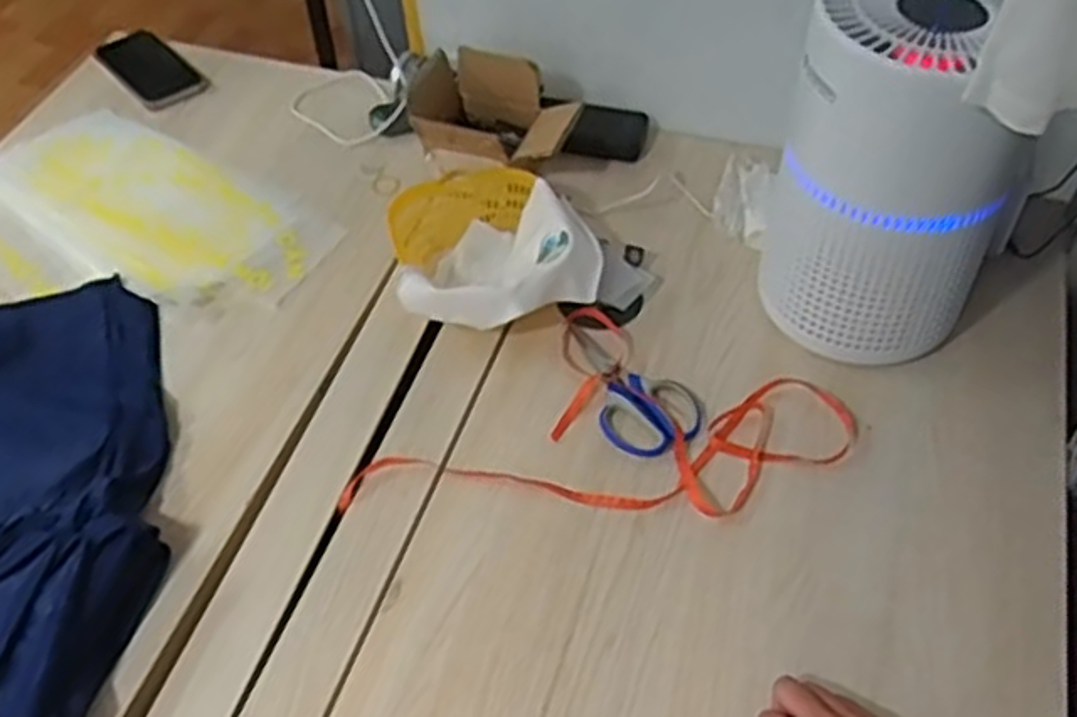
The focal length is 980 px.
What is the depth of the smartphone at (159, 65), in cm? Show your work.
Edge pixels: (114, 36), (185, 99)
True size across the line of sight ≈ 11.8 cm
Apparent size = √((185 − 114)² + (99 − 36)²) = 95 px
Depth = focal length × true size / apparent size = 980 × 11.8 / 95 = 121.7 cm
